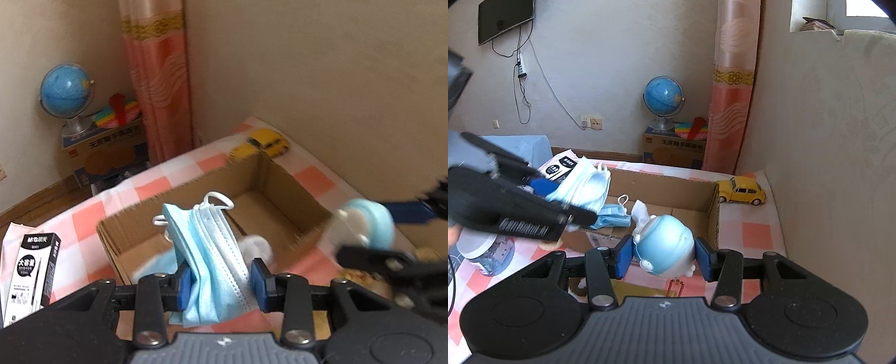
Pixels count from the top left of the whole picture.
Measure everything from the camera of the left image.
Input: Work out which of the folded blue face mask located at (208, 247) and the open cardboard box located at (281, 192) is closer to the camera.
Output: the folded blue face mask
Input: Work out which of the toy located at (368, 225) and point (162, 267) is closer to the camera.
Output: the toy located at (368, 225)
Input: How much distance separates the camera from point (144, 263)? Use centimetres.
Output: 28.2 cm
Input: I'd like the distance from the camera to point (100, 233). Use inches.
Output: 9.4 in
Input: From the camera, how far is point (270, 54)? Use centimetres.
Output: 43.3 cm
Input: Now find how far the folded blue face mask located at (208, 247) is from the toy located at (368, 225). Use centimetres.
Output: 9.9 cm
